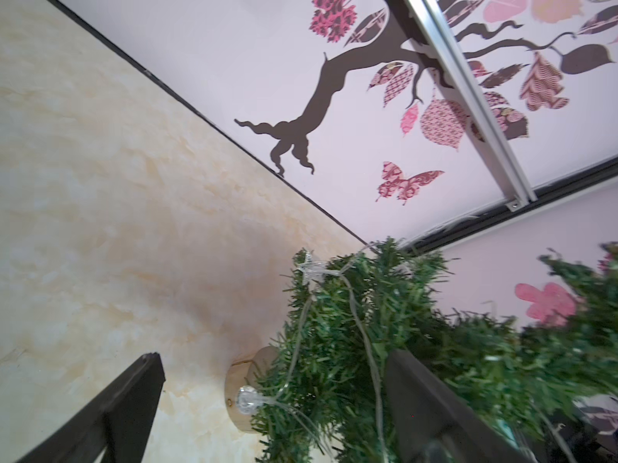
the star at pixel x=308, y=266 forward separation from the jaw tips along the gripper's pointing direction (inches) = 5.9
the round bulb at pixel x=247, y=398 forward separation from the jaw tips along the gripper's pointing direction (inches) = 2.1
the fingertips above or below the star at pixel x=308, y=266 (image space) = below
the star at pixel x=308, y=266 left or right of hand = right
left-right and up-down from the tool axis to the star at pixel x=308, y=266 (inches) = 1.4 to the right and 2.6 down
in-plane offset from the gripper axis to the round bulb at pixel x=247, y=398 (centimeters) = 1.9 to the left and 10.7 down
